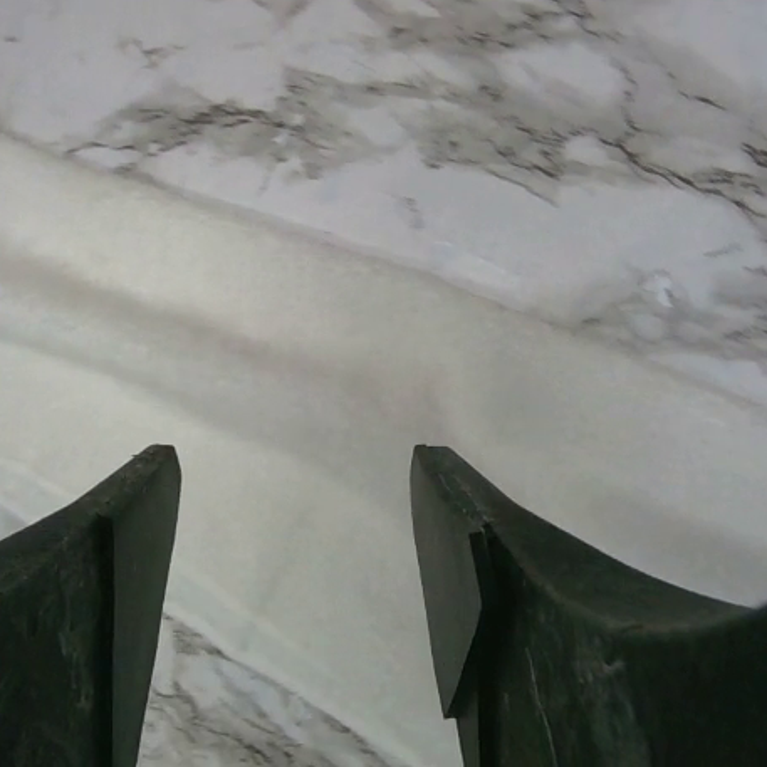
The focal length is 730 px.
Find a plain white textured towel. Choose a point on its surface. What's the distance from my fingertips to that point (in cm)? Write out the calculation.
Where the fingertips would meet: pixel (295, 459), depth ≈ 14.9 cm
Plain white textured towel: pixel (54, 318), depth ≈ 31.8 cm
Ahead = object depth - fingertip depth = 31.8 - 14.9 = 16.9 cm
Right of the fingertips ≈ -11.3 cm
Down from the fingertips ≈ -4.1 cm
Distance = sqrt(ahead^2 + right^2 + down^2) = sqrt(16.9^2 + (-11.3)^2 + (-4.1)^2) = 20.7 cm
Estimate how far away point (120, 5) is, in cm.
31.5
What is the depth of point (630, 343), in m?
0.226
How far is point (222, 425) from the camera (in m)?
0.282
